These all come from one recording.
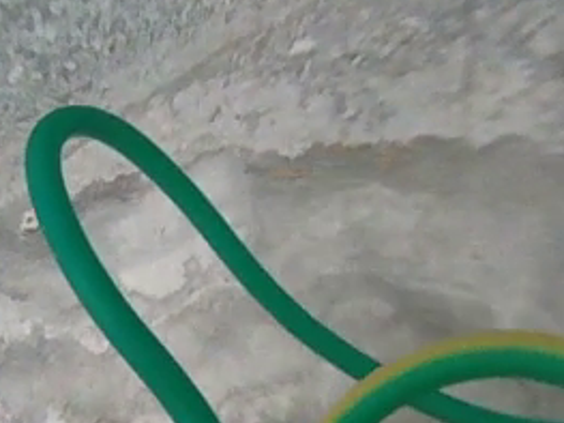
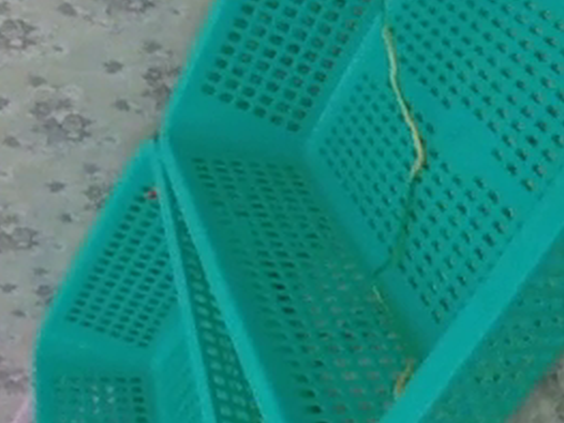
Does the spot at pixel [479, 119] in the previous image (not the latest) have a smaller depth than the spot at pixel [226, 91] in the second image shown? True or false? True
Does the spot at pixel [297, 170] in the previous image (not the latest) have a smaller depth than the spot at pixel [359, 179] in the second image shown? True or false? True
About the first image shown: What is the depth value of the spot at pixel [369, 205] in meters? 0.107m
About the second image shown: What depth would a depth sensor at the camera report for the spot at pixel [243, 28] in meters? 0.575m
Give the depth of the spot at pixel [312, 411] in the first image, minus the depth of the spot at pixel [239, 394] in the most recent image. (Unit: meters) -0.354m
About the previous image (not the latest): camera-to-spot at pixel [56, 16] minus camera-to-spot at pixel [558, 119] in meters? 0.030m
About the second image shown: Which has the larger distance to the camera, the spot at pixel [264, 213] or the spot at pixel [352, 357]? The spot at pixel [264, 213]
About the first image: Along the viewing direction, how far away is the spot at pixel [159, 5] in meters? 0.121m
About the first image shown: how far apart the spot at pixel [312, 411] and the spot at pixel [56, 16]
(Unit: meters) 0.071m
